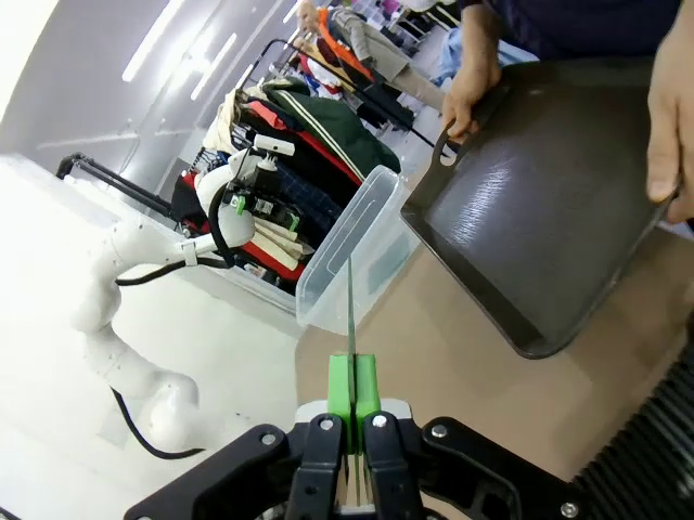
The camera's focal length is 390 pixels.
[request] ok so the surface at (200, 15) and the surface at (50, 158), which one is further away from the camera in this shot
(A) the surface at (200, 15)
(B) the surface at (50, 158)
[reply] (A)
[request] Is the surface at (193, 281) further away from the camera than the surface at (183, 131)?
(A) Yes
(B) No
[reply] (B)
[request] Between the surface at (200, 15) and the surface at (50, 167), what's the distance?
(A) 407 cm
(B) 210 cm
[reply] (B)
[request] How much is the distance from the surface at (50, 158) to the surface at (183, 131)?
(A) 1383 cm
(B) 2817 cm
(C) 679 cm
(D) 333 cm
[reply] (D)
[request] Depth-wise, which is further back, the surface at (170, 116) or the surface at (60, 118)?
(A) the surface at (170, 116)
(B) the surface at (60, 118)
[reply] (A)
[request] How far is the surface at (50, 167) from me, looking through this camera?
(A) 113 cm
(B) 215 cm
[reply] (B)
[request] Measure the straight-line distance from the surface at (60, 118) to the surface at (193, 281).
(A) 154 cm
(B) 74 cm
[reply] (A)
